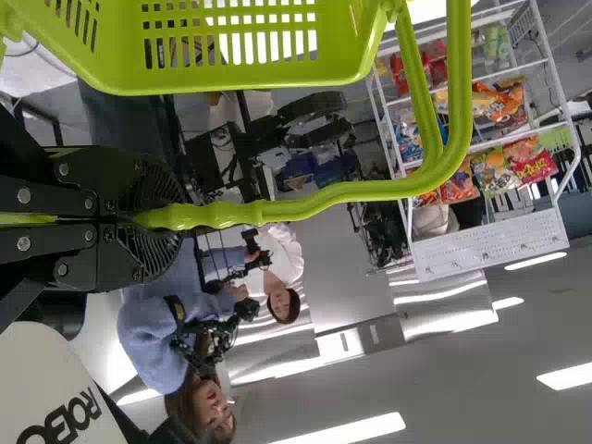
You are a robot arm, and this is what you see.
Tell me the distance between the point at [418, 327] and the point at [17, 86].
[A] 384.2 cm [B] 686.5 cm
[A]
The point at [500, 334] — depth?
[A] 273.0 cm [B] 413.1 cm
[B]
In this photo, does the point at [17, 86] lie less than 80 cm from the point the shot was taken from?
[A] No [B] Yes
[A]
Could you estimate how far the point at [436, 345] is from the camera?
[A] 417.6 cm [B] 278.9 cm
[A]
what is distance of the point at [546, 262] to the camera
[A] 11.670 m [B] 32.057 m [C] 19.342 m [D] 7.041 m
[D]
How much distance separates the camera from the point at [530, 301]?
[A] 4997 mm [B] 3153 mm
[A]
